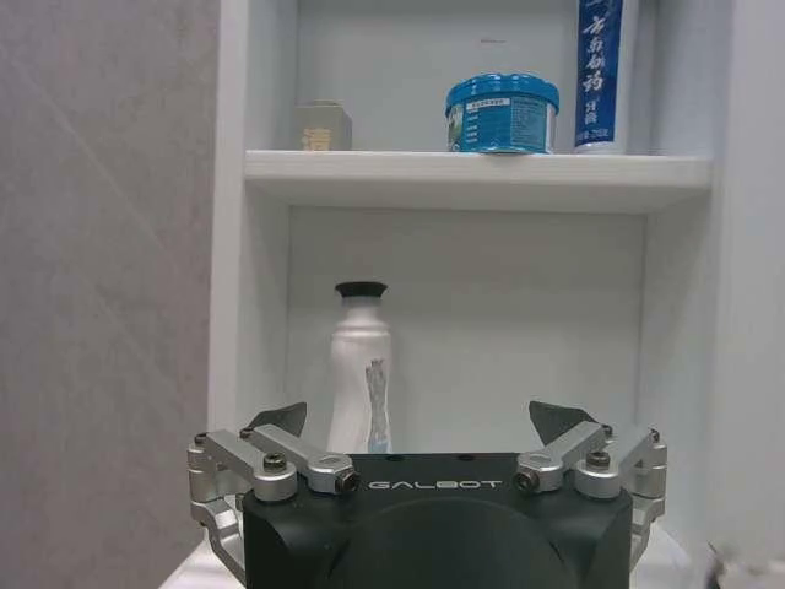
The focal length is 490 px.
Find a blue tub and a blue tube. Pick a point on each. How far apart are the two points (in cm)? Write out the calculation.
Blue tub: at (502, 113), depth: about 26.6 cm
Blue tube: at (600, 73), depth: about 32.2 cm
Offset in the image plane: about 9.3 cm
Depth offset = 32.2 - 26.6 = 5.6 cm
Distance = sqrt(offset in the image plane^2 + depth offset^2) = sqrt(9.3^2 + 5.6^2) = 10.9 cm
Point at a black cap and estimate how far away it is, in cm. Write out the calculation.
Location: (362, 290)
Edge pixels: (336, 289), (385, 289)
Apparent size = 385 - 336 = 49 px
Real size: about 3.2 cm
Depth = focal length * real size / apparent size = 490 * 3.2 / 49 = 32.0 cm
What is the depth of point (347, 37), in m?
0.362
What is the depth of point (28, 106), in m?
0.410
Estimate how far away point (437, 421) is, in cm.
37.1
